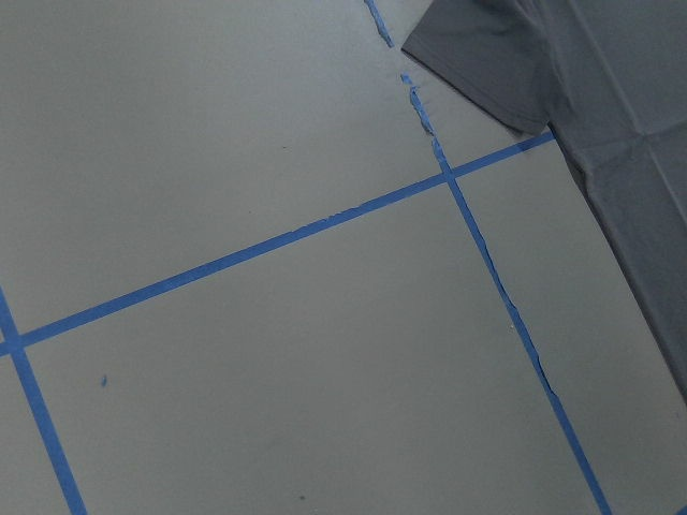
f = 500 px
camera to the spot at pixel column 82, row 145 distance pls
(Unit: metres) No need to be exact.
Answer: 0.42 metres.
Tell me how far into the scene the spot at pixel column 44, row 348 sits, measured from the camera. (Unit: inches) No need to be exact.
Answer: 15 inches.
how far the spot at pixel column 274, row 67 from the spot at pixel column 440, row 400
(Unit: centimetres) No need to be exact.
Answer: 35 centimetres.
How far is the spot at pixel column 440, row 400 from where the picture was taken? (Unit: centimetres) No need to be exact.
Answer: 45 centimetres.
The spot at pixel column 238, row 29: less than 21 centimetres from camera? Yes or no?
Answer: No.
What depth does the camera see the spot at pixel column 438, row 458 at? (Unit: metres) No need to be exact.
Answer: 0.44 metres.
